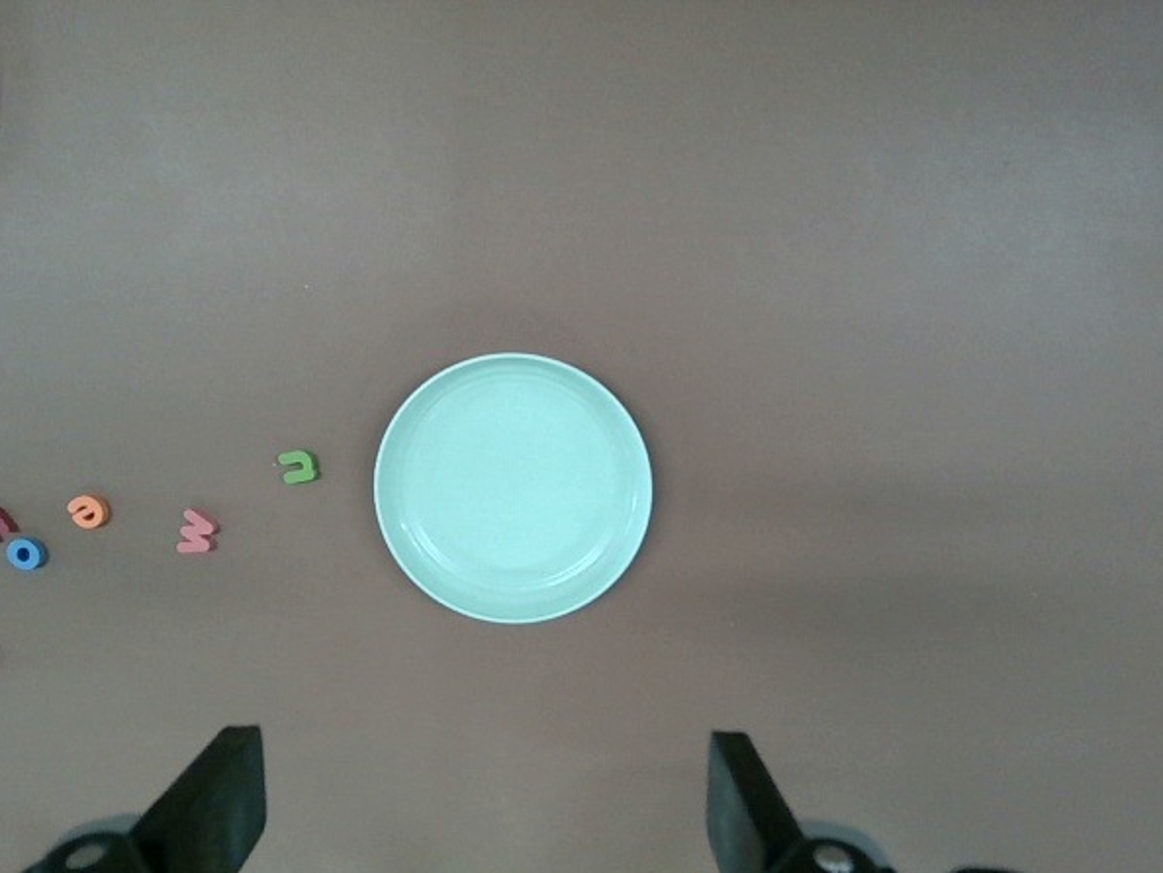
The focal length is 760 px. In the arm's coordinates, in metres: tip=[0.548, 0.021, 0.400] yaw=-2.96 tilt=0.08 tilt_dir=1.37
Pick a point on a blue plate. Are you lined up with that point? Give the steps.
Blue plate: at (513, 470)
Spot straight below the gripper: (539, 450)
Error right in the image ≈ -0.019 m
Error up in the image ≈ -0.015 m
Image right, in the arm's axes = (cos(yaw), sin(yaw)) = (cos(-2.96), sin(-2.96)) = (-0.984, -0.181)
Image up, in the arm's axes = (-sin(yaw), cos(yaw)) = (0.181, -0.984)
Move = error right * image right + error up * image up = -0.019 * (-0.984, -0.181) + (-0.015) * (0.181, -0.984) = (0.016, 0.018) m
New position = tip + move = (0.548, 0.021) + (0.016, 0.018) = (0.564, 0.039) m
Distance to move = sqrt(0.016^2 + 0.018^2) = 0.024 m
Lined up (within 0.02 m)? 0.024 >= 0.02, so no
